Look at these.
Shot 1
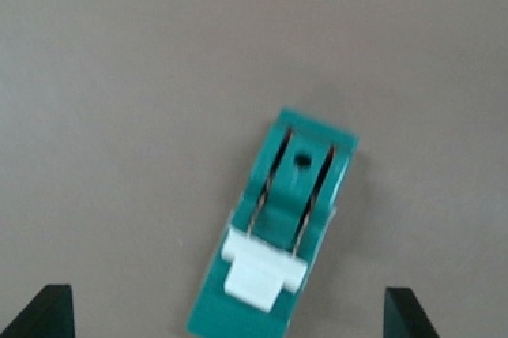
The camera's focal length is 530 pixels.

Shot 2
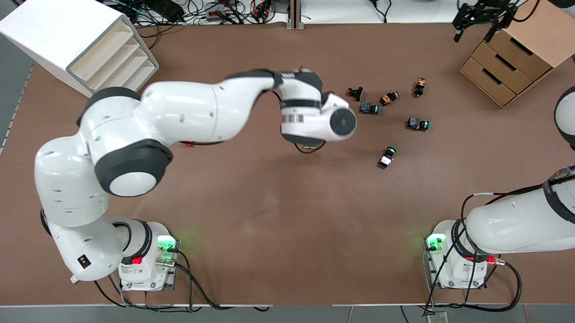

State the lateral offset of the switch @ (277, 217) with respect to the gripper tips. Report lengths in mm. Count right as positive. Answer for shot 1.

+17

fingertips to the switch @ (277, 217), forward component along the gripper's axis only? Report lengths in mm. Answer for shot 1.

85

